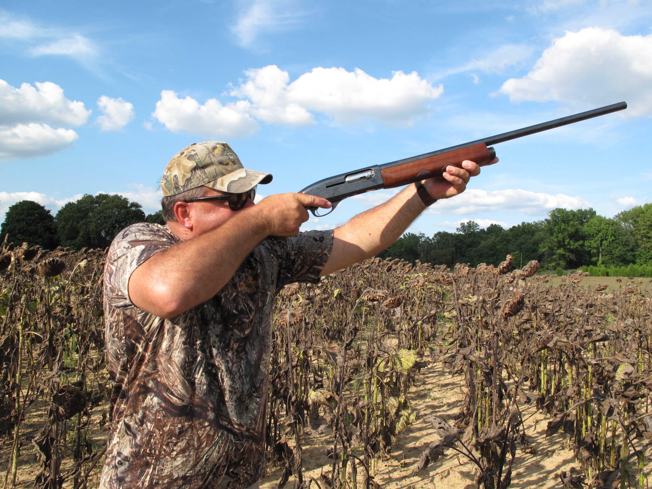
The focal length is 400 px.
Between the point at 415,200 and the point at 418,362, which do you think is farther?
the point at 418,362

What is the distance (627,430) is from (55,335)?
15.2 feet

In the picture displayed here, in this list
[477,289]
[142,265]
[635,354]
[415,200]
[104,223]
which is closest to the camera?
[142,265]

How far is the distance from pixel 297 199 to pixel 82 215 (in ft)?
175

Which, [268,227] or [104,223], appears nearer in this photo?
[268,227]

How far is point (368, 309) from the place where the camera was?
880 centimetres

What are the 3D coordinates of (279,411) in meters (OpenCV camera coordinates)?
(-0.44, 1.56, 3.71)

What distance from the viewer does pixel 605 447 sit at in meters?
3.29

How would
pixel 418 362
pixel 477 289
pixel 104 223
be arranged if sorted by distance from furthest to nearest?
pixel 104 223
pixel 477 289
pixel 418 362

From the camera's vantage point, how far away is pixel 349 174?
231 cm

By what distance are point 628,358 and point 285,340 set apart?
279cm

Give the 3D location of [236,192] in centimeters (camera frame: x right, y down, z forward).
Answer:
(-35, -20, 154)

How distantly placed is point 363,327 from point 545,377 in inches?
163

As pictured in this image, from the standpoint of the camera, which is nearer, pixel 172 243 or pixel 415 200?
pixel 172 243

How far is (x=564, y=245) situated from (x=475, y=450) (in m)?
69.6

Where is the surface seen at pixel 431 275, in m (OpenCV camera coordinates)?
(2.10, 0.62, 7.92)

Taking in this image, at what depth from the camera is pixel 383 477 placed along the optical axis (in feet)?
11.4

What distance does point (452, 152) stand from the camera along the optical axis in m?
2.27

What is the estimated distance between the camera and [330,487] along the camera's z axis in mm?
2584

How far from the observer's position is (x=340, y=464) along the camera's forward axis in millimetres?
3264

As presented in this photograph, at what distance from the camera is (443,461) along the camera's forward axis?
371 cm

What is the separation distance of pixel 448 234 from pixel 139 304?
236 feet

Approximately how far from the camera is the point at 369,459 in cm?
357
